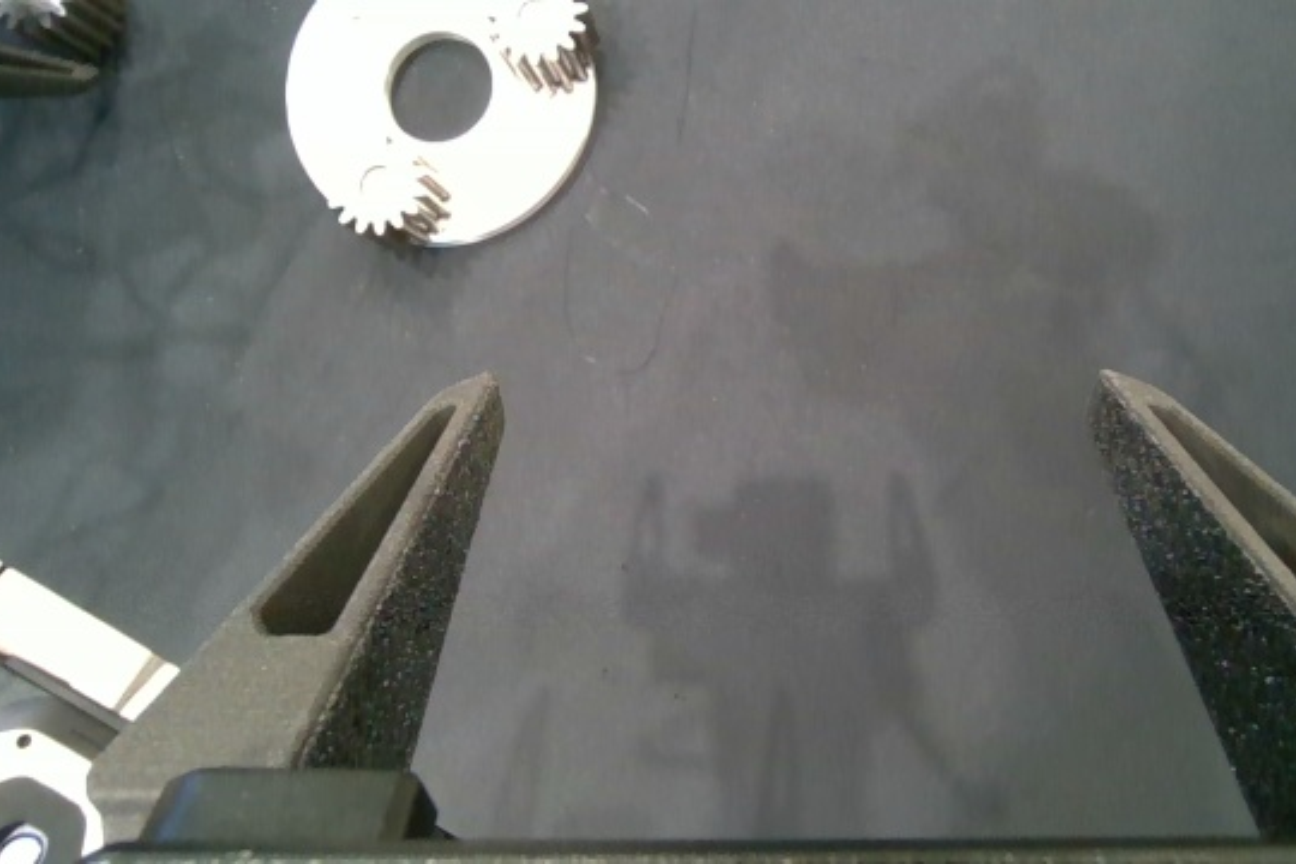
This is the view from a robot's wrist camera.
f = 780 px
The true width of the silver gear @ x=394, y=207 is 3.8 cm.
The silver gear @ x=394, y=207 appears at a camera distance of 31.8 cm.
